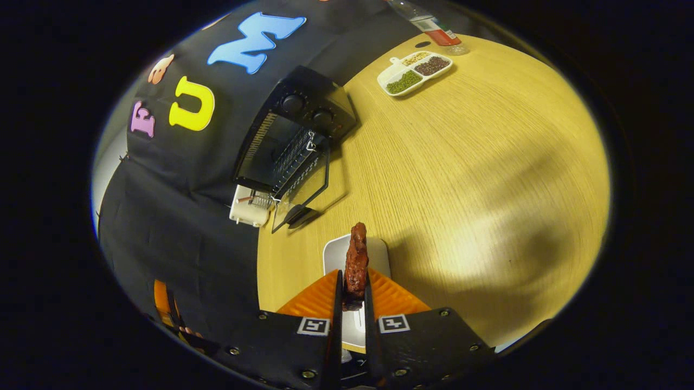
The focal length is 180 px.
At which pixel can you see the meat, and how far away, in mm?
[356,265], 113 mm

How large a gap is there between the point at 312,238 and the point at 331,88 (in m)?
0.384

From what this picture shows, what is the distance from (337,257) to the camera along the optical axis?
21.3 centimetres

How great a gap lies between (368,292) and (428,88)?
0.310 m

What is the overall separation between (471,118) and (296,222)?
364 mm

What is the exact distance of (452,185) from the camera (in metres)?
0.153

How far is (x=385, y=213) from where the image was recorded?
214mm

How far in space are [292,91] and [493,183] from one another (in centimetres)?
31.1

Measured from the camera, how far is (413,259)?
0.533 feet

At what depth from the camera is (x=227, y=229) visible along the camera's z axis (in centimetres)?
106.4

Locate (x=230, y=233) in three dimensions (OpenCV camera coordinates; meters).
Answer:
(-0.910, 0.307, 1.090)

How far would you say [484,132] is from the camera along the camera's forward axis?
13.0 cm

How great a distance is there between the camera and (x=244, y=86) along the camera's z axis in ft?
1.470

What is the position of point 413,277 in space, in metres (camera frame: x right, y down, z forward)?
(0.066, 0.092, 0.154)

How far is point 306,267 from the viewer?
32.2cm

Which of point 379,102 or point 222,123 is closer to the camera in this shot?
point 379,102

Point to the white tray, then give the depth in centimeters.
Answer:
(379, 254), 17.6 centimeters

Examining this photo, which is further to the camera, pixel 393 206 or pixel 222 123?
pixel 222 123

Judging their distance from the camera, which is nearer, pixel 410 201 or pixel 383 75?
pixel 410 201
